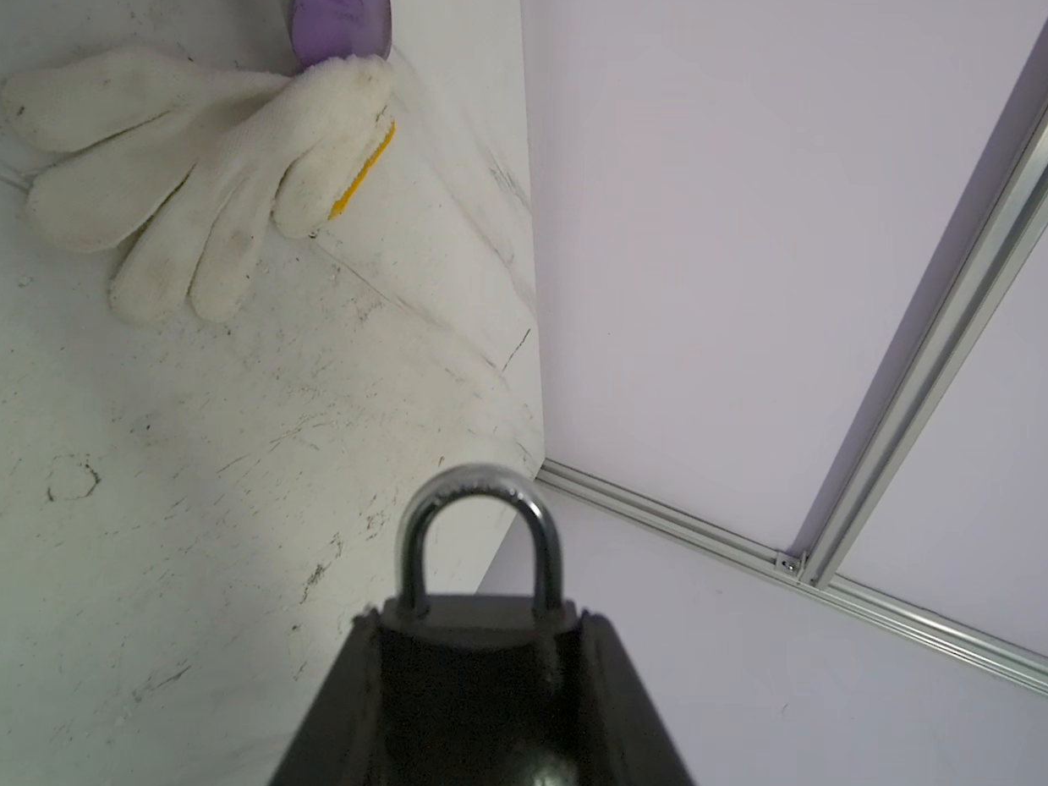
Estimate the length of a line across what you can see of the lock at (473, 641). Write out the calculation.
Actual size ~ 3.1 cm
Opposite edges: (380, 641), (578, 643)
Size in the image = sqrt((578 - 380)**2 + (643 - 641)**2) = 198 px
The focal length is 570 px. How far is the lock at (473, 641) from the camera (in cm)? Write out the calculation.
Distance from the camera = focal length * actual size / size in the image = 570 * 3.1 / 198 = 8.9 cm
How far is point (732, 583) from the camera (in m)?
0.785
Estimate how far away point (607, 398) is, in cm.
76.3
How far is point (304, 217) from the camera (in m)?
0.313
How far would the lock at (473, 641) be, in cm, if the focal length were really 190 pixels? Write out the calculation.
Distance from the camera = focal length * actual size / size in the image = 190 * 3.1 / 198 = 3.0 cm
